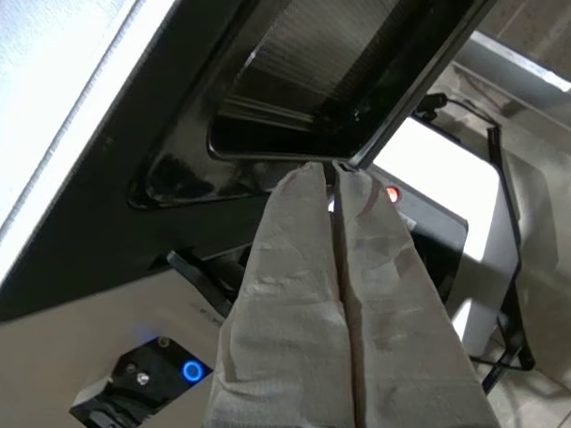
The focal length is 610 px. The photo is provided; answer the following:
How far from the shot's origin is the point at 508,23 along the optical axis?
33.8 centimetres

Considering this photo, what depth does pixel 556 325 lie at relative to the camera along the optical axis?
1115mm

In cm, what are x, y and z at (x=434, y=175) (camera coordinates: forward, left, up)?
(98.3, -23.8, 6.3)

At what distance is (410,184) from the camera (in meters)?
0.99

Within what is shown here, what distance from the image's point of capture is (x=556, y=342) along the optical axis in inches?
44.14

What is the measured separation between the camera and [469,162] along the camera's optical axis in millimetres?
969

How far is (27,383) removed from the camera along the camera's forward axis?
27.2cm

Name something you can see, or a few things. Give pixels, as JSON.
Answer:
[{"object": "door", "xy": [60, 96]}]

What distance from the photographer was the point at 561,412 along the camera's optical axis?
1.15 metres

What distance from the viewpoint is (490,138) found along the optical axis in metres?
1.04
